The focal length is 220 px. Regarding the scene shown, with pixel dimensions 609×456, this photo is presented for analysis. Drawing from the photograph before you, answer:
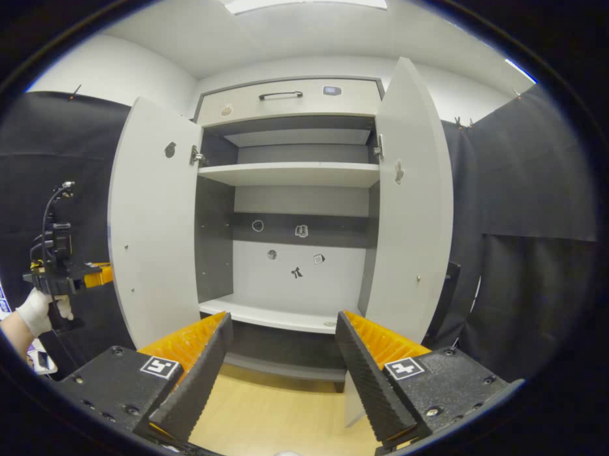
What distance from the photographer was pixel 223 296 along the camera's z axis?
1.345ft

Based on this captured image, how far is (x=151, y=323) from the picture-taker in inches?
7.51

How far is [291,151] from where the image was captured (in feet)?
1.33

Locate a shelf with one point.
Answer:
(288, 173)

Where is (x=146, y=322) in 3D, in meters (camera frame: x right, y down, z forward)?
(-0.197, 0.136, 0.181)

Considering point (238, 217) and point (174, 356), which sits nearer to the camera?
point (174, 356)

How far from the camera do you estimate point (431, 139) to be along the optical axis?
9.9 centimetres

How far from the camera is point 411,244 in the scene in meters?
0.14

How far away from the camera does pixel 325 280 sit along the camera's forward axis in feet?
1.42

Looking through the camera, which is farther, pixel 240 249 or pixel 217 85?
pixel 217 85

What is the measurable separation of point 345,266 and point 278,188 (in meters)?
0.23

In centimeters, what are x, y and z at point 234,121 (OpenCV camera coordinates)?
(-9.9, -18.2, 26.1)

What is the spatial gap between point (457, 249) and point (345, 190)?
1.504 ft

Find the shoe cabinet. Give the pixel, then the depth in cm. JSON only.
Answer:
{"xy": [288, 100], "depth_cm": 24.5}

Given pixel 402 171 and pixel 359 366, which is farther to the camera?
pixel 402 171

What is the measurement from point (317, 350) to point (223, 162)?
44.3 centimetres

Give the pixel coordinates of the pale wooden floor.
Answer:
(268,413)

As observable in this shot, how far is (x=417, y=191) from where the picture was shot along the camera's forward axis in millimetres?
131

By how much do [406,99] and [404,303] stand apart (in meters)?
0.18

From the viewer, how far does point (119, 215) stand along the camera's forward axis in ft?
0.51
